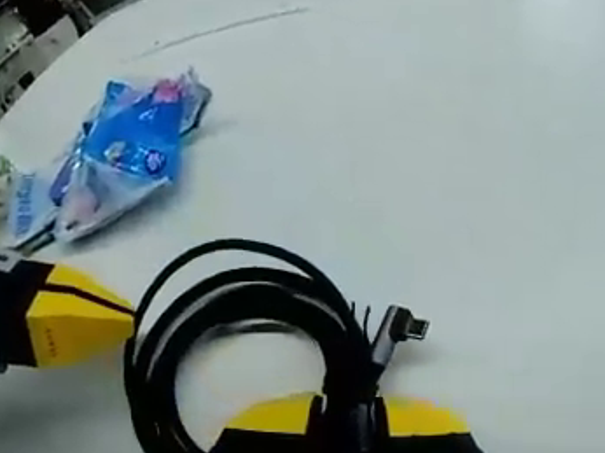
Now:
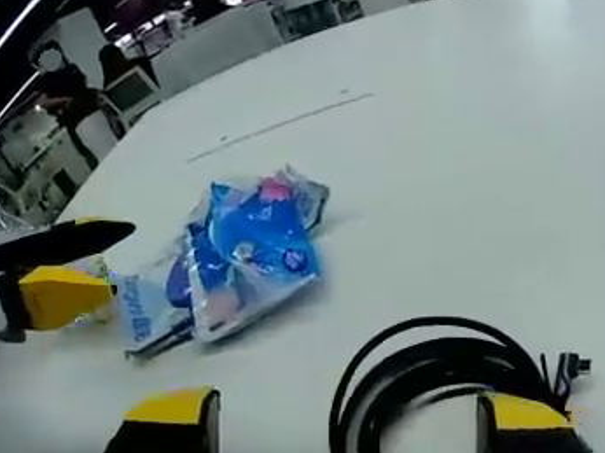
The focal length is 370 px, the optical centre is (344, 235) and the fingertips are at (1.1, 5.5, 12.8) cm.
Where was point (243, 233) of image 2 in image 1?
[122, 132]
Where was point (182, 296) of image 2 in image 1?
[60, 194]
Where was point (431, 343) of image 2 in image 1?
[243, 271]
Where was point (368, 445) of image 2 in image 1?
[162, 372]
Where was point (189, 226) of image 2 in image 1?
[85, 124]
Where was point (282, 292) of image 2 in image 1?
[135, 195]
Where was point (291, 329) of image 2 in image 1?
[138, 234]
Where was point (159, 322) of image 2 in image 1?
[38, 220]
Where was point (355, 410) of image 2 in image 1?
[162, 333]
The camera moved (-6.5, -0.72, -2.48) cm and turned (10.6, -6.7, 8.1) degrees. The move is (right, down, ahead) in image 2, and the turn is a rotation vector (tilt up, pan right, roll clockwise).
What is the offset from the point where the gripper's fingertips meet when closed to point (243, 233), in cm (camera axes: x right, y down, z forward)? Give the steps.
Match in image 1: (122, 132)
Lens distortion: too large to triangulate
Depth ≈ 28.4 cm
Right of the camera ≈ -7.9 cm
Down from the camera ≈ -0.1 cm
From the fingertips = (right, down, depth) - fingertips = (-7.9, -0.1, 28.4) - (1.1, 5.5, 12.8) = (-9.0, -5.6, 15.6) cm
Between the fingers? no
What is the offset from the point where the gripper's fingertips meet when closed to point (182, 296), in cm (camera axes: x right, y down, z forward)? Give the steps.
Match in image 1: (60, 194)
Lens distortion: too large to triangulate
Depth ≈ 28.0 cm
Right of the camera ≈ -13.3 cm
Down from the camera ≈ 5.0 cm
From the fingertips = (right, down, depth) - fingertips = (-13.3, 5.0, 28.0) - (1.1, 5.5, 12.8) = (-14.4, -0.5, 15.2) cm
Between the fingers? no
